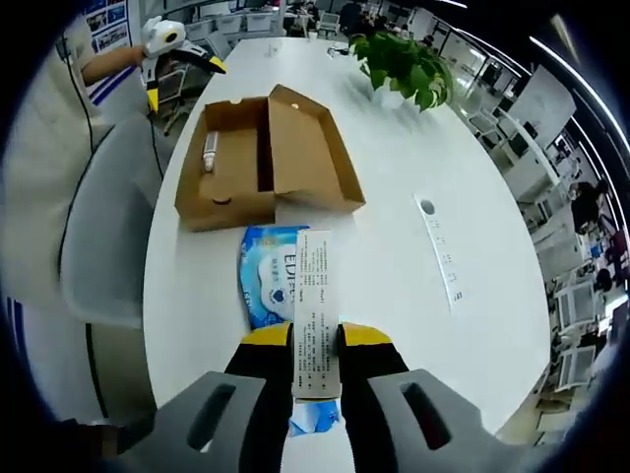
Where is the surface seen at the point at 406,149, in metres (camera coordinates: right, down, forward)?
(0.255, -0.237, 0.517)

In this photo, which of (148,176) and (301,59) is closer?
(148,176)

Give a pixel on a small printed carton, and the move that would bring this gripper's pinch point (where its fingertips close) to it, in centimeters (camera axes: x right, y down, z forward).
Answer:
(315, 309), offset (-1.2, -0.9, -0.8)

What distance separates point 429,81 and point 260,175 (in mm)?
562

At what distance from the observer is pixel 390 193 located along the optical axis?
428 mm

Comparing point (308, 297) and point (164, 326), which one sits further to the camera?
point (164, 326)

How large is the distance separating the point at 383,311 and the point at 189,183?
1.309 feet

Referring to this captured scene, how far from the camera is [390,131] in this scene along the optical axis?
546 mm

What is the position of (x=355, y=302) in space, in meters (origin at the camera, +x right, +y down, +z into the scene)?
(0.064, 0.111, 0.317)

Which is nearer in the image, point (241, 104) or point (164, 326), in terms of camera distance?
point (164, 326)

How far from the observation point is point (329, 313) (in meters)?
0.12

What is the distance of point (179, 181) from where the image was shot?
0.883 feet

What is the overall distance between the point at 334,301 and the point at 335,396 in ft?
0.20

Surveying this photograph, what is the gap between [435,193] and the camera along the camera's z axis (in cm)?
45.7

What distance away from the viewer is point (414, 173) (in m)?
0.47

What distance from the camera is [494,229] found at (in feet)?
1.48

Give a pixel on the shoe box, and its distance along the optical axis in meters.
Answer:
(261, 157), 0.418 meters

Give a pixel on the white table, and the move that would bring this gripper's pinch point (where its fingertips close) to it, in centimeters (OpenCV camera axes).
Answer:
(394,236), offset (13.9, -4.7, 25.4)

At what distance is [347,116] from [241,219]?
448 millimetres

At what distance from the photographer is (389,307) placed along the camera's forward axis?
31.9 cm
